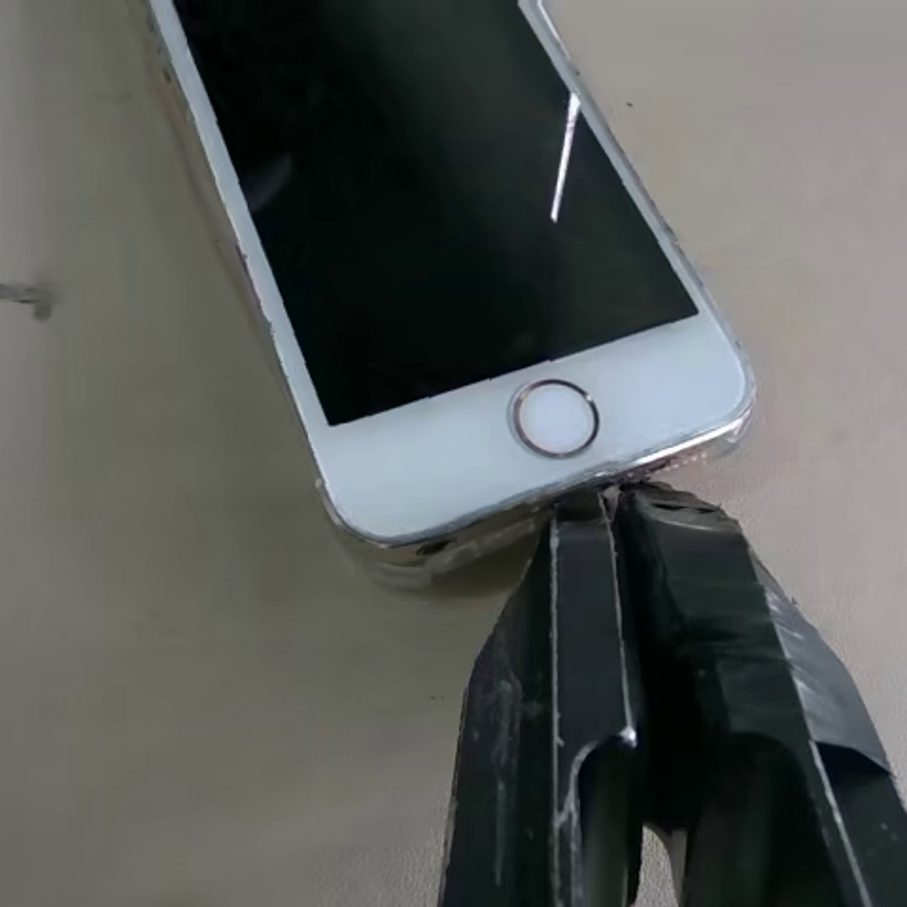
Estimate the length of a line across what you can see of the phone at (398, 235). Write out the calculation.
Actual size ≈ 5.8 cm
Opposite edges: (252, 292), (621, 151)
Apparent size = sqrt((621 - 252)^2 + (292 - 151)^2) = 395 px
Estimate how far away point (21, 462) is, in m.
0.10
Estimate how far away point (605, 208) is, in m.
0.11
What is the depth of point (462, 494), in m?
0.09
